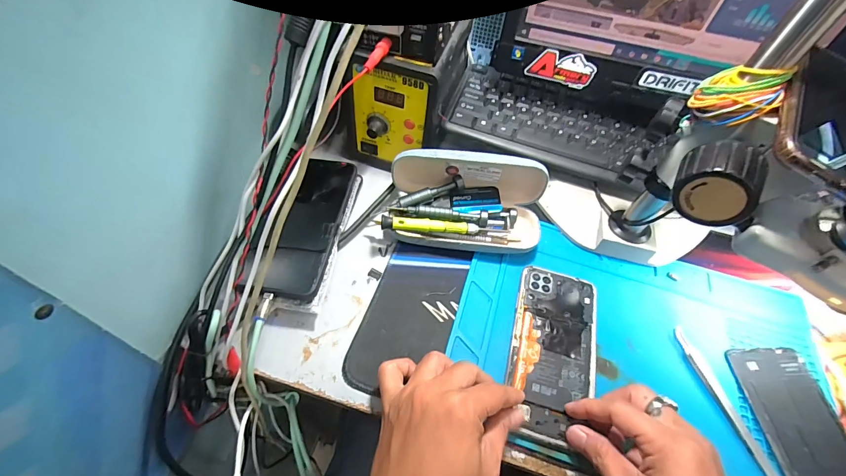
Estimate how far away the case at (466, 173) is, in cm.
38.9
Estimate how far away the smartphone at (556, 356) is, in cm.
33.7
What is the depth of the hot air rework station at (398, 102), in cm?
43.9
